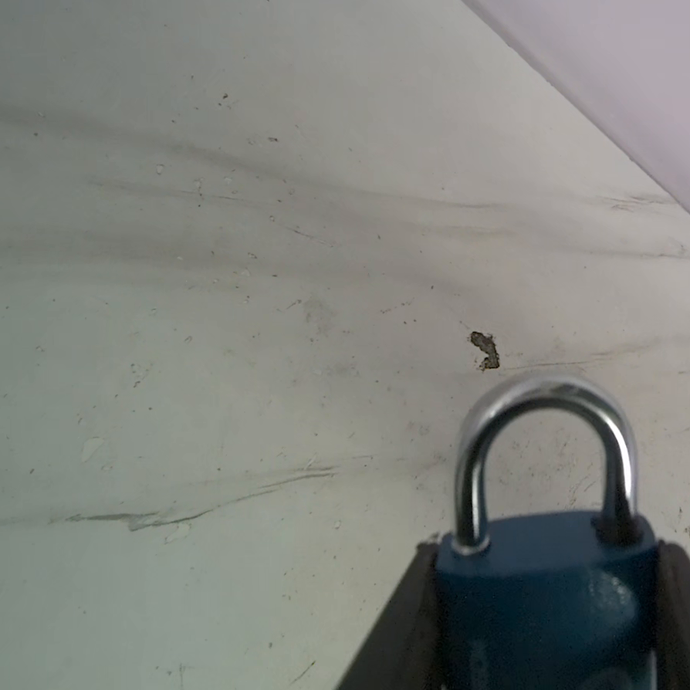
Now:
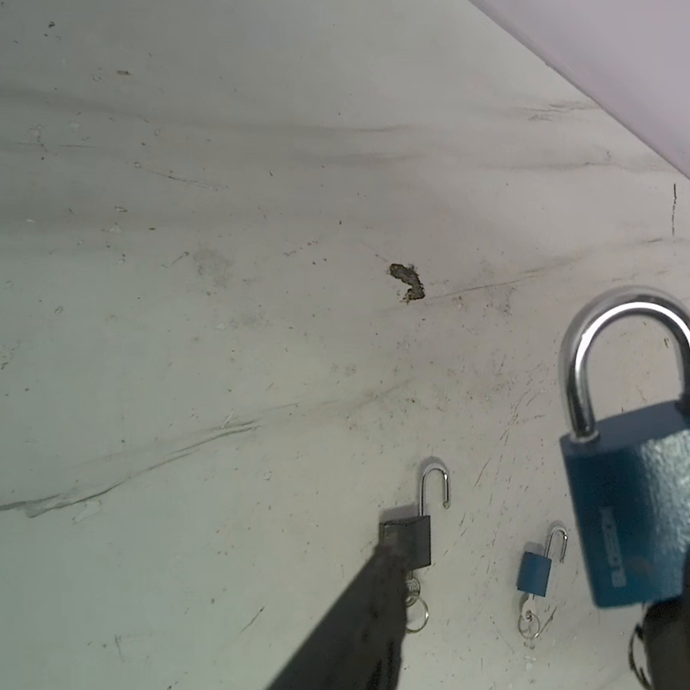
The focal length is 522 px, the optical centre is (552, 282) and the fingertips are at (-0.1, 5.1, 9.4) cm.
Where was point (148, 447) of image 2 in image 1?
[239, 478]
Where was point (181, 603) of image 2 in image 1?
[243, 642]
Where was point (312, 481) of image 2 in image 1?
[376, 536]
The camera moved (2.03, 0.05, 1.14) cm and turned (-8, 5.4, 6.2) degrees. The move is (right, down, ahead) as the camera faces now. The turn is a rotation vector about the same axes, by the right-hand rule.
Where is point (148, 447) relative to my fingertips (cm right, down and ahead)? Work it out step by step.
Same point in image 1: (239, 478)
Lens distortion: small
With the camera's turn undone = (239, 478) rotated by (8, -5.4, -6.2) degrees = (205, 443)
Parallax in x = 205 − 148 = 57 px
Pixels from centre = 205 − 552 = -347 px
Depth = (focal length × move right − pixels from centre × move ahead) / parallax = (522 × 2.03 − (-347) × 1.14) / 57 = (1059.66 − (-395.58)) / 57 = 1455.24 / 57 = 25.5 cm
Right of the camera ≈ -19.7 cm
Down from the camera ≈ 7.6 cm
From the fingertips = (right, down, depth) − fingertips = (-19.7, 7.6, 25.5) − (-0.1, 5.1, 9.4) = (-19.6, 2.5, 16.1) cm
Between the fingers? no
